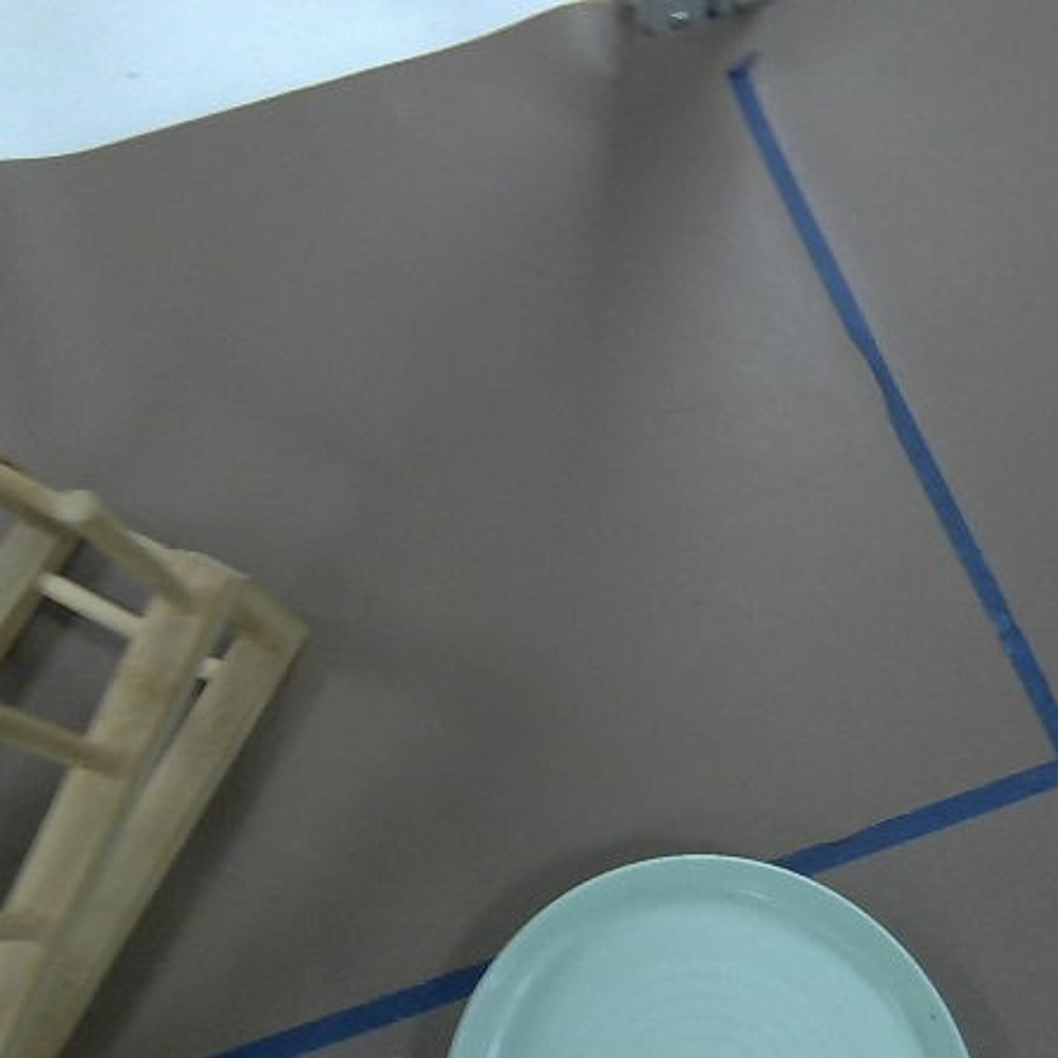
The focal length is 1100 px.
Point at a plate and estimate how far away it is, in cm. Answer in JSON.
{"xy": [706, 995], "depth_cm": 39.9}
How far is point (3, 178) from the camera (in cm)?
50.4
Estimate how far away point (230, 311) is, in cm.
48.6
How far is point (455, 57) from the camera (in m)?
0.525
